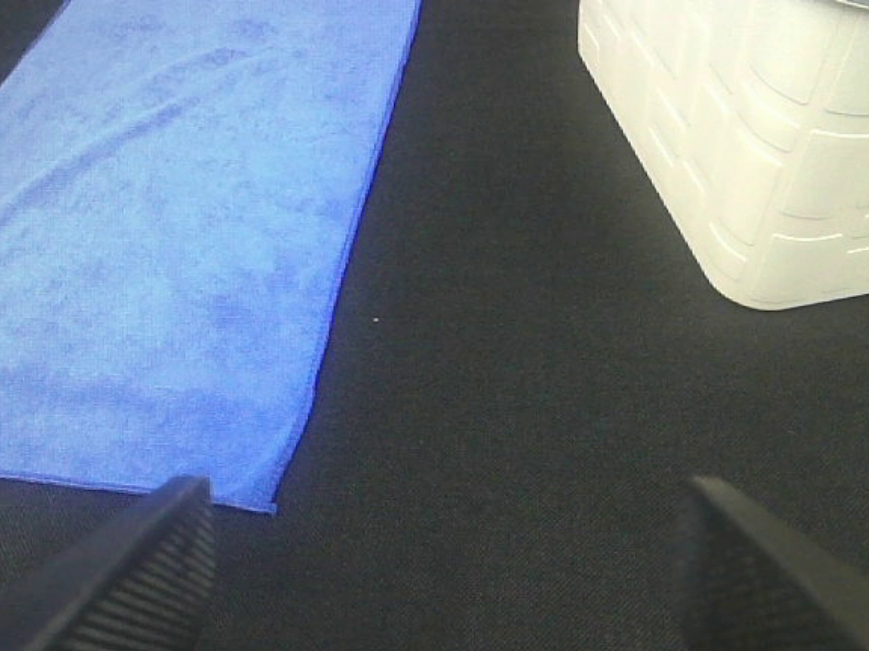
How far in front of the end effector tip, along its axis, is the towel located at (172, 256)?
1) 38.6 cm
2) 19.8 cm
1
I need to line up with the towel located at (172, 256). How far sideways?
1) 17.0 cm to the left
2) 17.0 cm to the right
1
